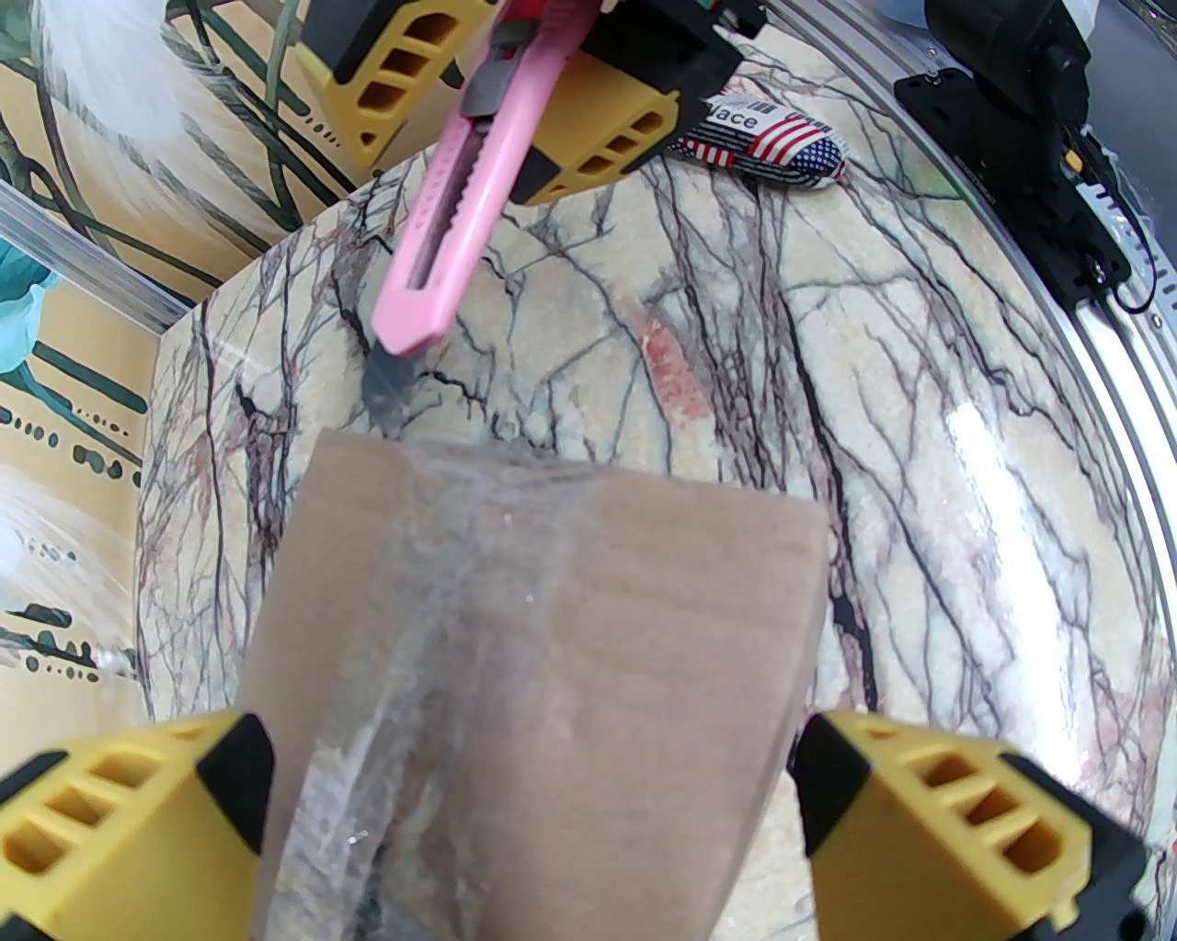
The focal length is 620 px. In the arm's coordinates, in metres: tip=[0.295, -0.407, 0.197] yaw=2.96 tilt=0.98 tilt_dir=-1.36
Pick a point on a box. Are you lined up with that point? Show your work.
Box: at (598, 660)
Spot straight below the gripper: (546, 730)
Error right in the picture: about 0.010 m
Error up in the picture: about 0.013 m
Picture right, in the arm's axes = (cos(yaw), sin(yaw)) = (cos(2.96), sin(2.96)) = (-0.984, 0.181)
Picture up, in the arm's axes = (-sin(yaw), cos(yaw)) = (-0.181, -0.984)
Move = error right * picture right + error up * picture up = 0.010 * (-0.984, 0.181) + 0.013 * (-0.181, -0.984) = (-0.012, -0.011) m
Target = tip + move = (0.295, -0.407) + (-0.012, -0.011) = (0.283, -0.418) m
Length of the move = sqrt((-0.012)^2 + (-0.011)^2) = 0.016 m
Lined up (within 0.02 m)? 0.016 < 0.02, so yes
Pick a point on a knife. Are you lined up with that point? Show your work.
Knife: at (468, 213)
Spot straight below the gripper: (546, 730)
Error right in the picture: about -0.007 m
Error up in the picture: about 0.111 m
Picture right, in the arm's axes = (cos(yaw), sin(yaw)) = (cos(2.96), sin(2.96)) = (-0.984, 0.181)
Picture up, in the arm's axes = (-sin(yaw), cos(yaw)) = (-0.181, -0.984)
Move = error right * picture right + error up * picture up = -0.007 * (-0.984, 0.181) + 0.111 * (-0.181, -0.984) = (-0.013, -0.110) m
Target = tip + move = (0.295, -0.407) + (-0.013, -0.110) = (0.282, -0.517) m
Length of the move = sqrt((-0.013)^2 + (-0.110)^2) = 0.111 m
Lined up (within 0.02 m)? 0.111 >= 0.02, so no
